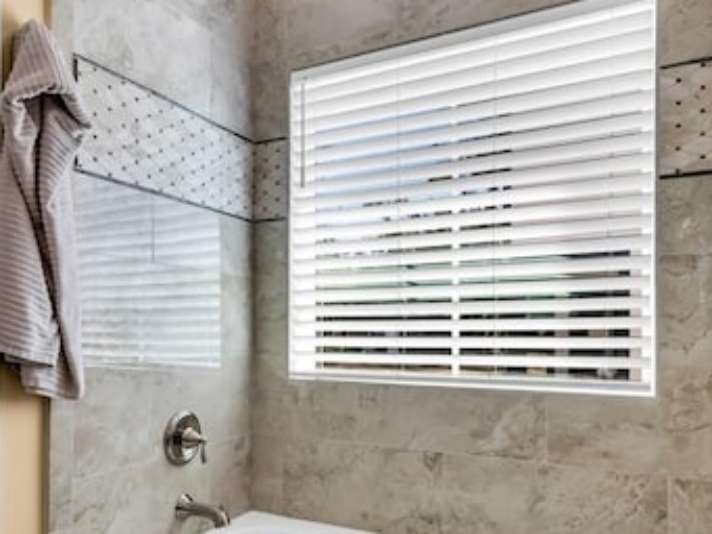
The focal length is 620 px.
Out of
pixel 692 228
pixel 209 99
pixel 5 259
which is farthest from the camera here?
pixel 209 99

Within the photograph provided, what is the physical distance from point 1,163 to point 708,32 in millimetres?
1851

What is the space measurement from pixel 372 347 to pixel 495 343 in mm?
414

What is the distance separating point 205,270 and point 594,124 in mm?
1265

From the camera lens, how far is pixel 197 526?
193cm

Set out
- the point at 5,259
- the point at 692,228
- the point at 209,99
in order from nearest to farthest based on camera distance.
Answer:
the point at 5,259 < the point at 692,228 < the point at 209,99

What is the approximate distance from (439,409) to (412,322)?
0.31 m

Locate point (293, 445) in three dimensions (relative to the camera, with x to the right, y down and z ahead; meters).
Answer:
(-0.24, 0.66, 2.23)

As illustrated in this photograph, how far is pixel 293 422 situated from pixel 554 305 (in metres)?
0.97

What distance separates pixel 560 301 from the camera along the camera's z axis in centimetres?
196

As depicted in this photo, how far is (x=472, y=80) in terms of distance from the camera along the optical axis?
215 centimetres

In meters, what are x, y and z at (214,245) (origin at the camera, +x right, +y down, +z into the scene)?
(-0.50, -0.07, 2.13)

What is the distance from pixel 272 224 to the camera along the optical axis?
235 cm

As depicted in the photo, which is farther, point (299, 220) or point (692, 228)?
point (299, 220)

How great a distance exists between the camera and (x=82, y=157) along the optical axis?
160 centimetres

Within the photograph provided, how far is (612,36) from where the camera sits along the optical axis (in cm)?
201

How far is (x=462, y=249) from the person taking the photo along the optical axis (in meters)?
2.10

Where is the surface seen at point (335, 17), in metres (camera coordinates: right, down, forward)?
(-0.09, -0.88, 2.35)

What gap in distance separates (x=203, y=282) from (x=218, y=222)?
0.23 meters

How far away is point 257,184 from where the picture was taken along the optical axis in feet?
7.84

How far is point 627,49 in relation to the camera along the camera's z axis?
6.53 feet

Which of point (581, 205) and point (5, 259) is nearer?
point (5, 259)

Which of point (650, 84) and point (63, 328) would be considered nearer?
point (63, 328)
